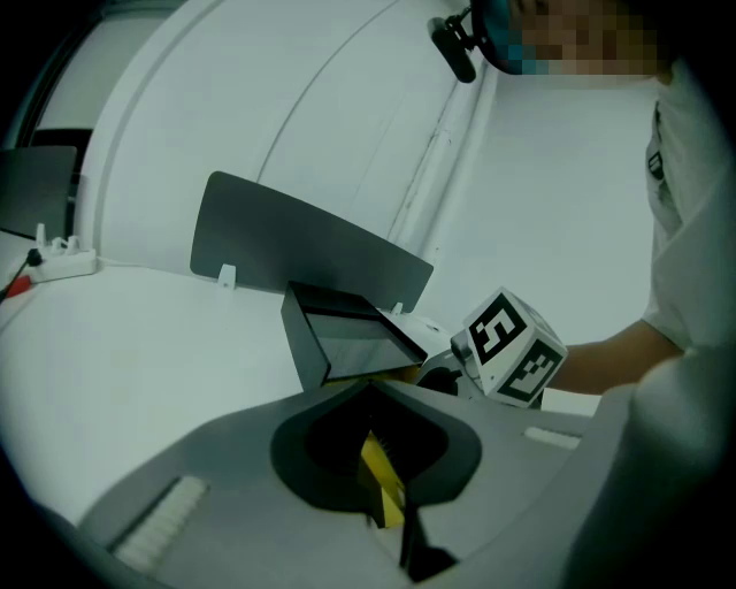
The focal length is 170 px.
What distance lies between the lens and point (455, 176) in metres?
0.704

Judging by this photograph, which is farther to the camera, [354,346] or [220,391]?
[354,346]

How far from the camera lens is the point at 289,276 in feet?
1.425

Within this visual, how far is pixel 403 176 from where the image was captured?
611mm

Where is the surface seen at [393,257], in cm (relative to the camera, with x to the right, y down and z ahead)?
(8.8, -12.6, 58.7)

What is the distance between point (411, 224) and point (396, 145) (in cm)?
32.1

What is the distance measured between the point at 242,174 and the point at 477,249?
100.6 centimetres

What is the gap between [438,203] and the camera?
29.92 inches

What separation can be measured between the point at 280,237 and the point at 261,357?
27.9 cm

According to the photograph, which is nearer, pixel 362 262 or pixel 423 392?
pixel 423 392

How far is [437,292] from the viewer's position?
3.034 ft

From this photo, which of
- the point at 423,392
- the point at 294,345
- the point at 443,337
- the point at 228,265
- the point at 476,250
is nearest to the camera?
the point at 423,392

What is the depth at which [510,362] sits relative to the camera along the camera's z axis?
0.102 metres

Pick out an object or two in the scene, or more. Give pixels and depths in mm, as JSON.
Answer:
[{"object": "grey partition", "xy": [311, 243], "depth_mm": 425}]

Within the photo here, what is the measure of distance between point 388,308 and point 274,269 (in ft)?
1.456

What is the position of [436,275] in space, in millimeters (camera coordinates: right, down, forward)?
(385, -103, 941)

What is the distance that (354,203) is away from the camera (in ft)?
1.851

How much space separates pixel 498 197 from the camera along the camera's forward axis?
2.361 ft
